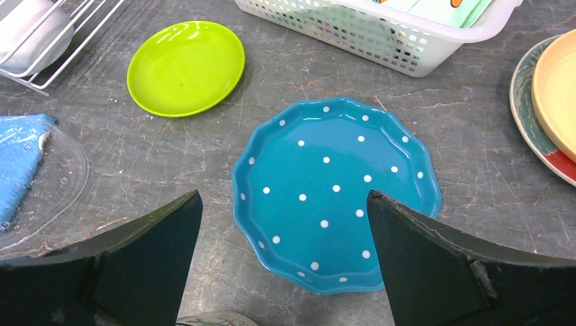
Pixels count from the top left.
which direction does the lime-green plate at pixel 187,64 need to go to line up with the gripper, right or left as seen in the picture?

right

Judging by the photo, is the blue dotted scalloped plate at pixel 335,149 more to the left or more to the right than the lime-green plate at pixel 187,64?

right

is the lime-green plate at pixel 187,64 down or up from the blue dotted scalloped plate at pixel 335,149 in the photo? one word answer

up

